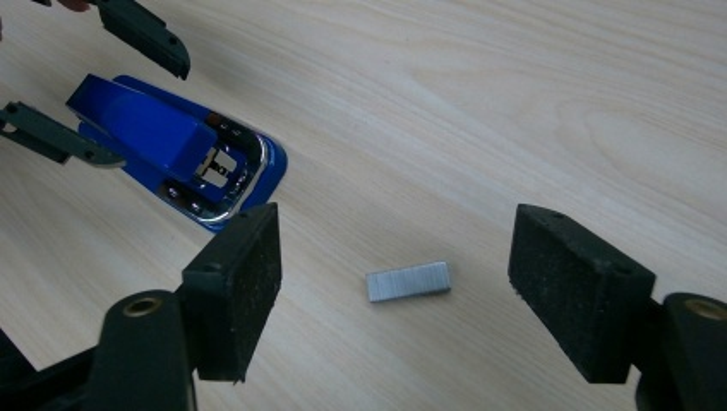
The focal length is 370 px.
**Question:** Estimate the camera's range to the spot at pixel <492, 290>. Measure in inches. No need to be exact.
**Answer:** 6 in

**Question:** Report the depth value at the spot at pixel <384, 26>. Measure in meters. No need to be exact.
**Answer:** 0.21 m

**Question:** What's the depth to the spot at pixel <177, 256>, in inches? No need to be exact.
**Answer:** 8 in

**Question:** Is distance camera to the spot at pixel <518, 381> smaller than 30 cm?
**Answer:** yes

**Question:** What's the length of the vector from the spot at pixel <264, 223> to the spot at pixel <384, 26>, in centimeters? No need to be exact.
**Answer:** 17 cm

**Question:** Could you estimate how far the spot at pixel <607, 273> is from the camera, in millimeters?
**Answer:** 68 mm

